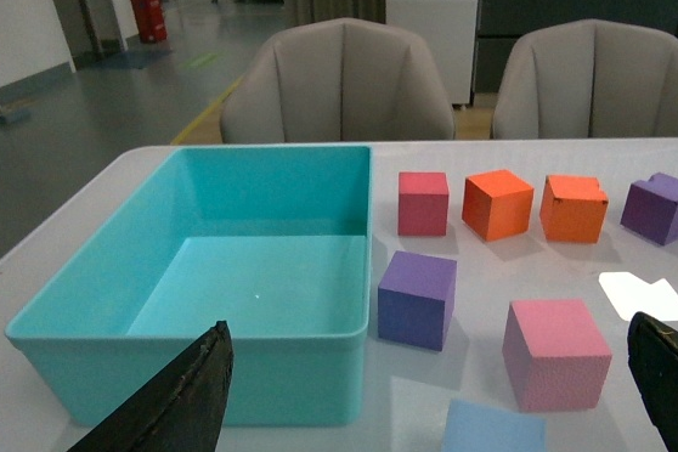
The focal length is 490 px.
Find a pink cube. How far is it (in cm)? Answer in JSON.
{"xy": [555, 352], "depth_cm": 34.6}
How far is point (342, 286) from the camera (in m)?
0.515
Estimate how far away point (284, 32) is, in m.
1.061
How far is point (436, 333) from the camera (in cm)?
41.8
